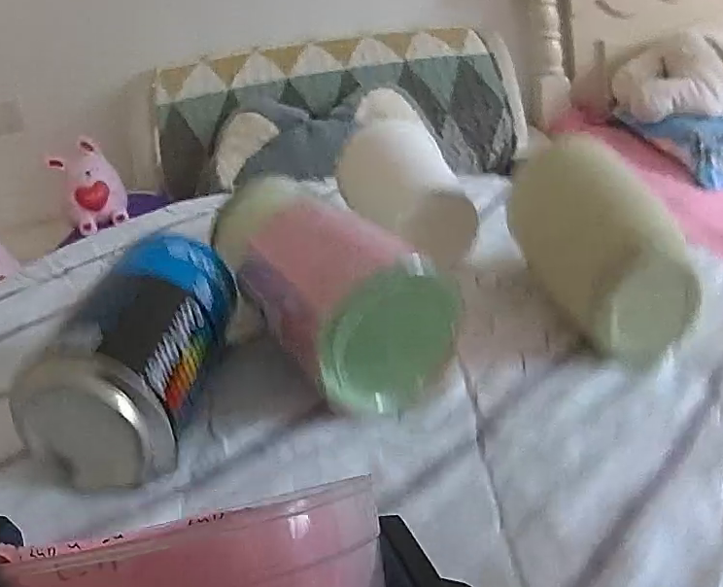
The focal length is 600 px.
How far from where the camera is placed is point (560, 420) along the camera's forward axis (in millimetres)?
217

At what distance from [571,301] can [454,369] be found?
0.061 m

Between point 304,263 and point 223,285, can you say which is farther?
point 223,285

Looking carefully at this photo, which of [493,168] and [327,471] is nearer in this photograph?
[327,471]

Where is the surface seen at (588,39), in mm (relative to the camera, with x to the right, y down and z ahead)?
(517, -540, 1144)

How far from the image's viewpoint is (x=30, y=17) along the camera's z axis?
1.112 m

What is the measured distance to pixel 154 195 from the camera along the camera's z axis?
1.053m

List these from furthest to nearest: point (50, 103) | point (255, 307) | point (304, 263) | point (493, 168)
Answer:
point (50, 103) > point (493, 168) > point (255, 307) > point (304, 263)

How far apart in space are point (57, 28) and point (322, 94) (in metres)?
0.643

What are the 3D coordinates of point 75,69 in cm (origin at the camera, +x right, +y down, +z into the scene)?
(-60.9, -53.0, 118.2)

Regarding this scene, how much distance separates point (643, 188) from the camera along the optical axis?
0.851ft

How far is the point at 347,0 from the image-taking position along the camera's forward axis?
114.6 centimetres

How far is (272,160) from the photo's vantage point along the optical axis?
3.111 ft

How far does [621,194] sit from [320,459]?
173mm

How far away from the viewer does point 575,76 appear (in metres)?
1.182

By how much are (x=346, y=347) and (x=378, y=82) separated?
0.928m

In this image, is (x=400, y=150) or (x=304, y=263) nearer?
(x=304, y=263)

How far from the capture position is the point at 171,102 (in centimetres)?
105.4

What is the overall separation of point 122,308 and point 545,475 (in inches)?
6.38

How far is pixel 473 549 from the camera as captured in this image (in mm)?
168

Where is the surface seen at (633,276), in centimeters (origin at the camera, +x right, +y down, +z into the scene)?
(11.1, -1.0, 22.5)

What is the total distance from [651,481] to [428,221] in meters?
0.179

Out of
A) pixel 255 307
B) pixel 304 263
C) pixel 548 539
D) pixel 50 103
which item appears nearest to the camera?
pixel 548 539
